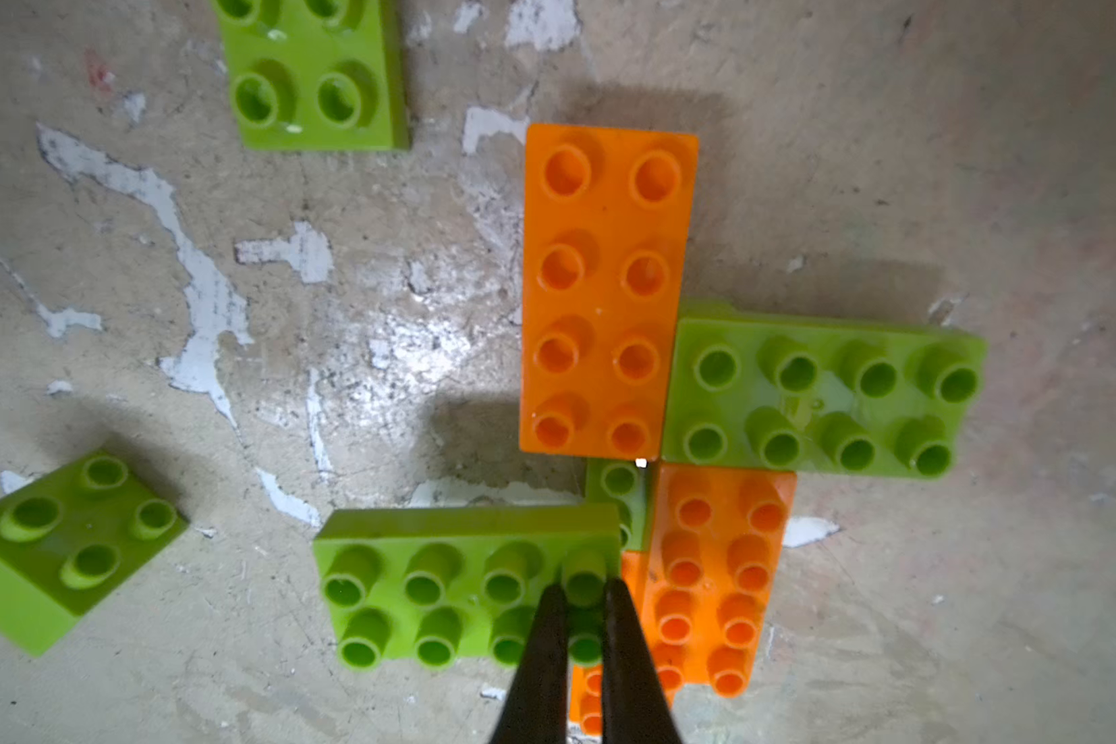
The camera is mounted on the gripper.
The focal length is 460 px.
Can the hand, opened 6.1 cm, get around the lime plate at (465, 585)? yes
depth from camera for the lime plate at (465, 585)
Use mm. 97
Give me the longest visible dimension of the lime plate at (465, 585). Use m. 0.058
